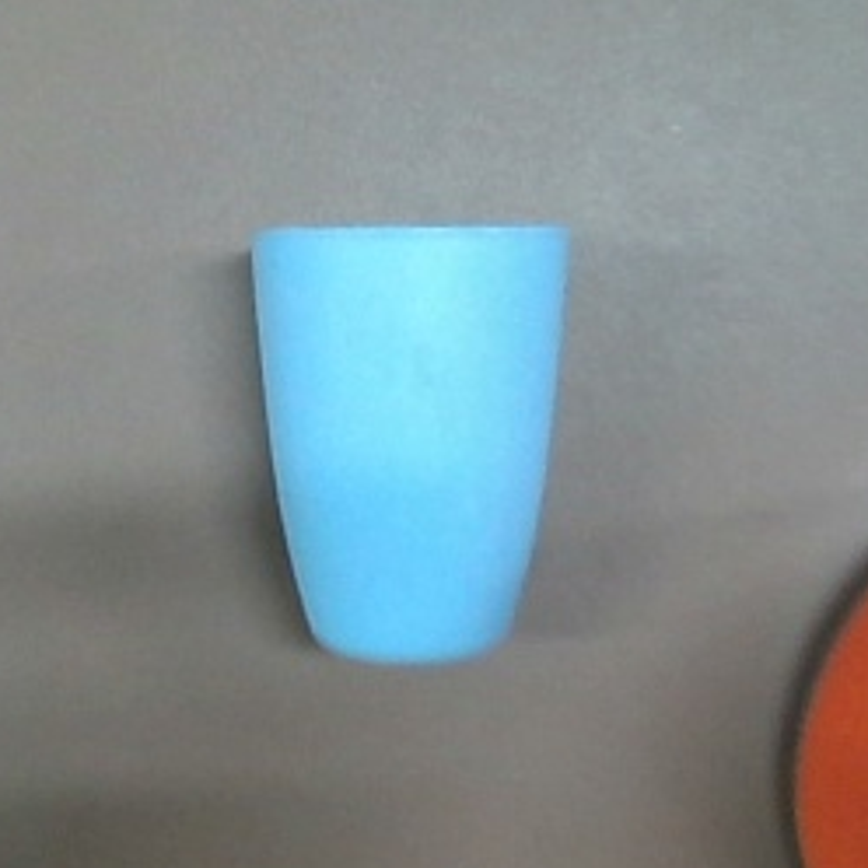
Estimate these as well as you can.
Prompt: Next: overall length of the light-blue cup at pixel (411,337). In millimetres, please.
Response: 105

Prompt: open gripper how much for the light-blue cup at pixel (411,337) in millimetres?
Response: 67

